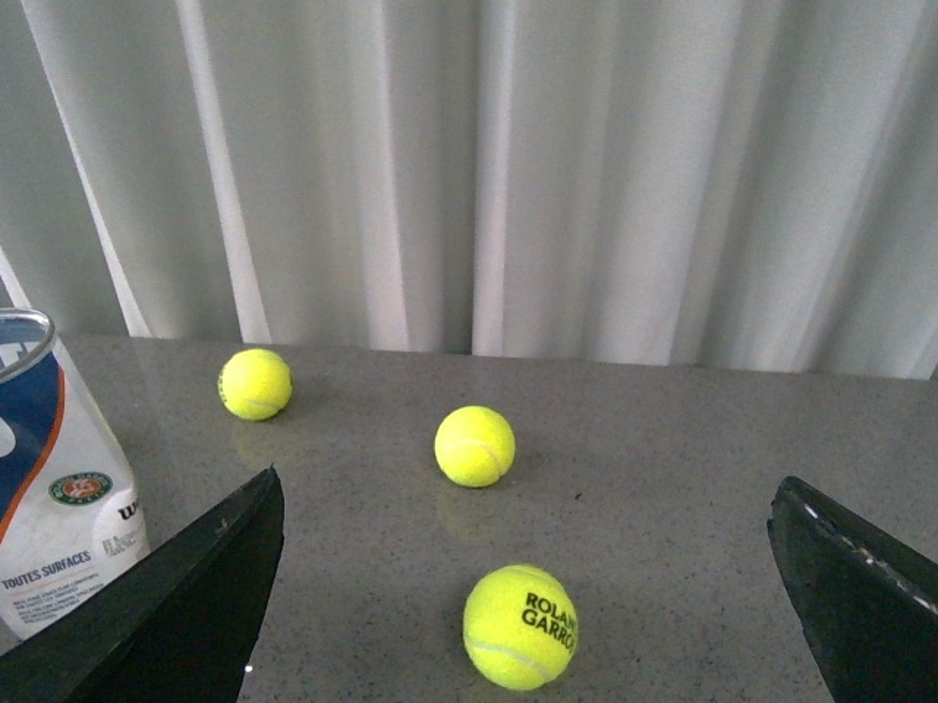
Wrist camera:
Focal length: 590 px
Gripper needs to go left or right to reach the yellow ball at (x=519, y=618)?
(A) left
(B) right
(B) right
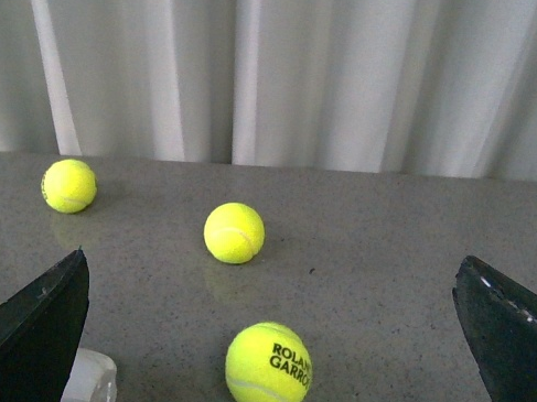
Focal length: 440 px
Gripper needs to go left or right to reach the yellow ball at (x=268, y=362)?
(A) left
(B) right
(B) right
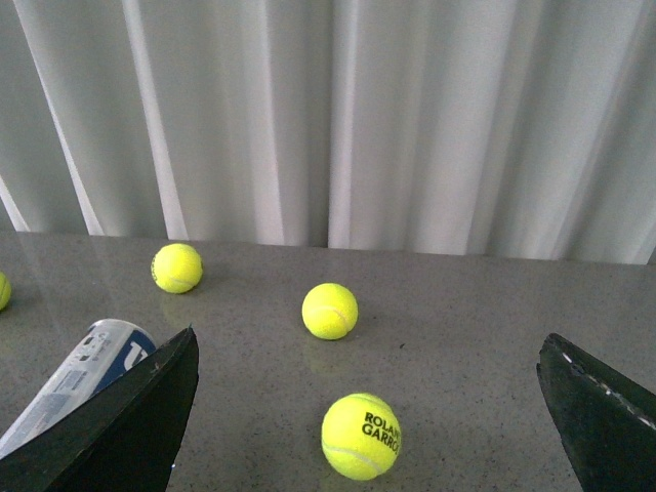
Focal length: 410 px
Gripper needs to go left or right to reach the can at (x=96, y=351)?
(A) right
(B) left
(B) left
